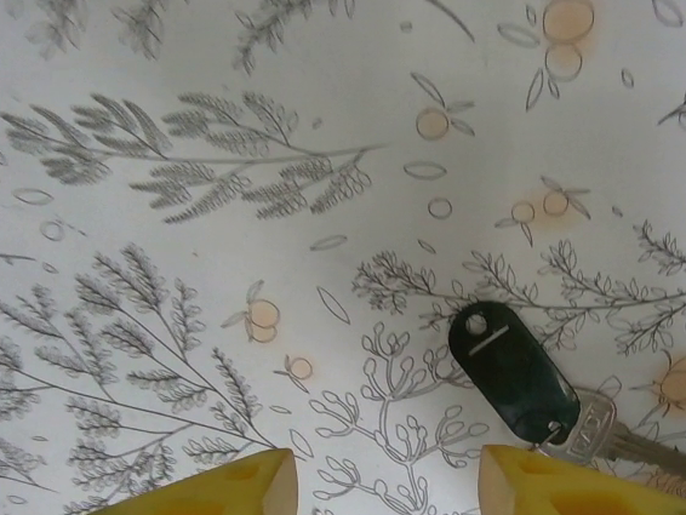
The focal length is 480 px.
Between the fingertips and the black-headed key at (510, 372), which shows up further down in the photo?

the fingertips

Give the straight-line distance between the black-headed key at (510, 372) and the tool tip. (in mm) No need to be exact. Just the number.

58

